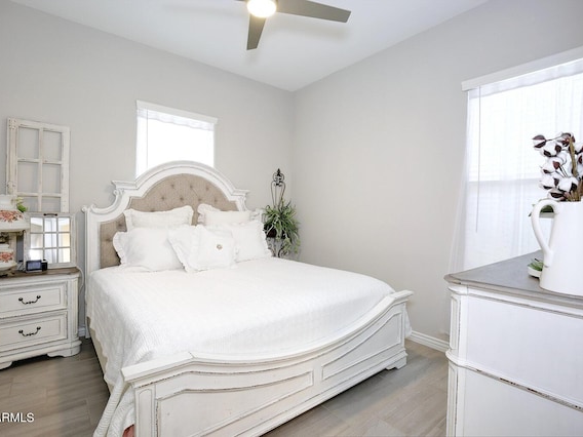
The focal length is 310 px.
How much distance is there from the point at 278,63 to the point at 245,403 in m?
3.30

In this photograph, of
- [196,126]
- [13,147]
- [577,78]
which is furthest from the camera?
[196,126]

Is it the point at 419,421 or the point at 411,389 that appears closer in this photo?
the point at 419,421

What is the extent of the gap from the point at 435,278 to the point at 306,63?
2.62 m

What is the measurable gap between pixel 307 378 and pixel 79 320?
2.25m

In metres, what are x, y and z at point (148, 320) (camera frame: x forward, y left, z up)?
(1.47, 0.68, -0.49)

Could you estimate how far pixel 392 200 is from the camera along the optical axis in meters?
3.08

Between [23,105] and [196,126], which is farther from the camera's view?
[196,126]

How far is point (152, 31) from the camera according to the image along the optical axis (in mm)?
2868

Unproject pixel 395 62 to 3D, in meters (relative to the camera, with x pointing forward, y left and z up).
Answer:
(3.06, -1.02, 1.54)

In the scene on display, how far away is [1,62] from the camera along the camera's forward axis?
2.43 meters

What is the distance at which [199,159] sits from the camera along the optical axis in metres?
3.54

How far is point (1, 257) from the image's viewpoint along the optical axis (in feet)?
7.41

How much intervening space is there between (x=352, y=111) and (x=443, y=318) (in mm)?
2297

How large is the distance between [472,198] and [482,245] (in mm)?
383

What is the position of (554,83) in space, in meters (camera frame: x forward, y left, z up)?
(2.12, -1.78, 0.91)

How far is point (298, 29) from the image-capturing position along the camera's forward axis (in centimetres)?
282

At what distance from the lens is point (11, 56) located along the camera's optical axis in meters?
2.47

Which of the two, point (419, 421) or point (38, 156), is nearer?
point (419, 421)

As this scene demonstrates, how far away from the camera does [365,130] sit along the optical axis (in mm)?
3338

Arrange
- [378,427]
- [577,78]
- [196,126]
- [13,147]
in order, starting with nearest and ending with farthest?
1. [378,427]
2. [577,78]
3. [13,147]
4. [196,126]

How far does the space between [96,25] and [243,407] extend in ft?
10.9

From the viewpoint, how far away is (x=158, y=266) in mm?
2536
